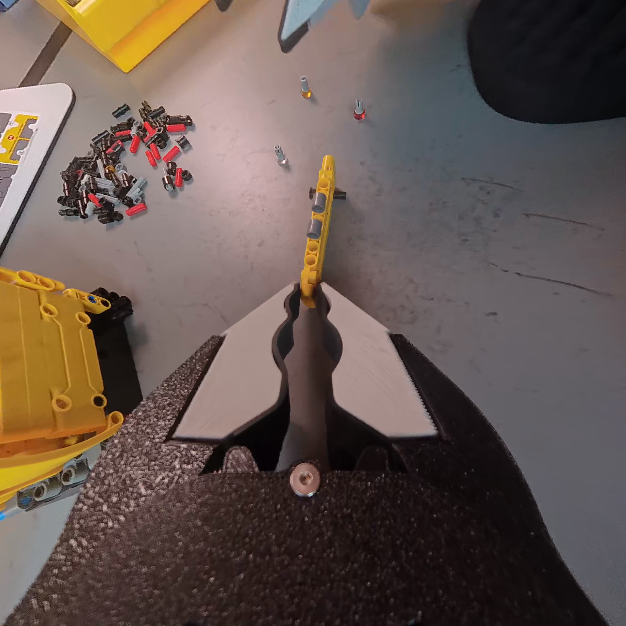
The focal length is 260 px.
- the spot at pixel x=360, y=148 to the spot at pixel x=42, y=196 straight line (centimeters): 28.0
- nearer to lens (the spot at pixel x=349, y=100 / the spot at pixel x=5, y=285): spot at pixel x=5, y=285
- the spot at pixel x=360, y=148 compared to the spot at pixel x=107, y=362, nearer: spot at pixel x=107, y=362
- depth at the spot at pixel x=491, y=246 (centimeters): 14.8
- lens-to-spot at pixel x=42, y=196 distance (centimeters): 23.6
